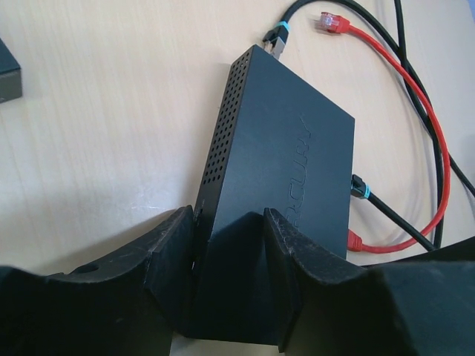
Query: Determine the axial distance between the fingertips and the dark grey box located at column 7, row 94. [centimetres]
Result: 1.0 cm
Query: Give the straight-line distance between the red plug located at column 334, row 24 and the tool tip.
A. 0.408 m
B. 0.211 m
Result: B. 0.211 m
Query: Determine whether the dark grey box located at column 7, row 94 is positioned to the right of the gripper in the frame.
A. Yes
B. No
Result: B. No
